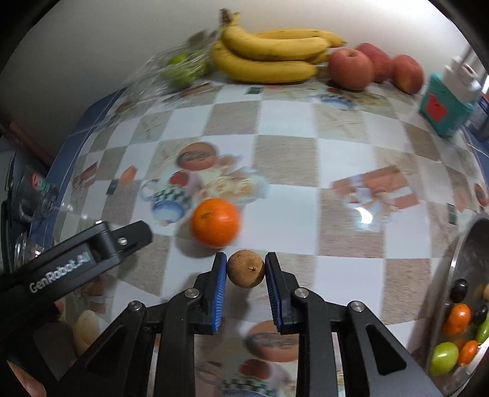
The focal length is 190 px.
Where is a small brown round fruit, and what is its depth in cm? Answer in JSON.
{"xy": [245, 265], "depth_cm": 11.3}
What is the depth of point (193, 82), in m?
0.27
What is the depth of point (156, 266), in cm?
16.5
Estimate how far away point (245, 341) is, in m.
0.13
